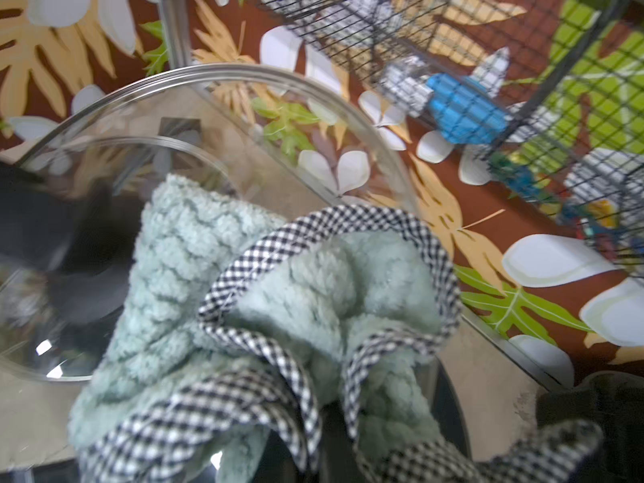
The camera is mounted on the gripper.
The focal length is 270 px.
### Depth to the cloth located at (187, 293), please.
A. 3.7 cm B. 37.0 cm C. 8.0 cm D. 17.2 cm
C.

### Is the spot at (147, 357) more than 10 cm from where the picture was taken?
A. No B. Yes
A.

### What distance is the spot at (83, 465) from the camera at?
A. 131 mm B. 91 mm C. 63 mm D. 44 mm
C.

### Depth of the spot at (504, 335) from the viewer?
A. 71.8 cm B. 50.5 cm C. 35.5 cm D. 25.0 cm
B.

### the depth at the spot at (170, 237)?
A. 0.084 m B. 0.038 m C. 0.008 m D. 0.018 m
A.

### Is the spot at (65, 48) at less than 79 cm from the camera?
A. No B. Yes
B.

